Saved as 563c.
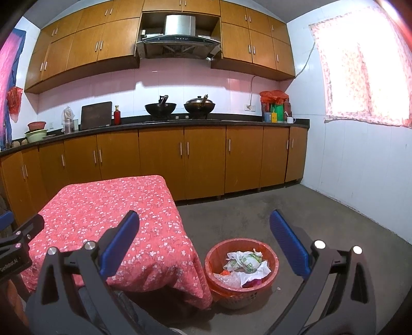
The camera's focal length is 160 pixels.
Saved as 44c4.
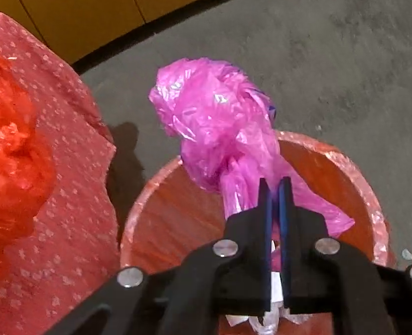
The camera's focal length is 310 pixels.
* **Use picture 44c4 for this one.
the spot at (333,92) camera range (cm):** 68.2
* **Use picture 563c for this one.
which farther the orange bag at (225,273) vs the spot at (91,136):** spot at (91,136)
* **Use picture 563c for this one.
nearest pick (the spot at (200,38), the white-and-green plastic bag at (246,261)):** white-and-green plastic bag at (246,261)
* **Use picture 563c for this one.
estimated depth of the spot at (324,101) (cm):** 134.8
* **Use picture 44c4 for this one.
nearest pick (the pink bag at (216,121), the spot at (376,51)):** pink bag at (216,121)
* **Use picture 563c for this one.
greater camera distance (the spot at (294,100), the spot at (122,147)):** spot at (294,100)
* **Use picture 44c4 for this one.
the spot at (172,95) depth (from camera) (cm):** 15.1
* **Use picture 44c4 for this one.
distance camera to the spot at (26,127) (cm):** 14.3
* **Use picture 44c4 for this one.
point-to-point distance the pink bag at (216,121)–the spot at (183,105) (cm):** 2.1
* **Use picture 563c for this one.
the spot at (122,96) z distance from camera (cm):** 152.8
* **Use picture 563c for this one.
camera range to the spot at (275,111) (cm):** 192.0
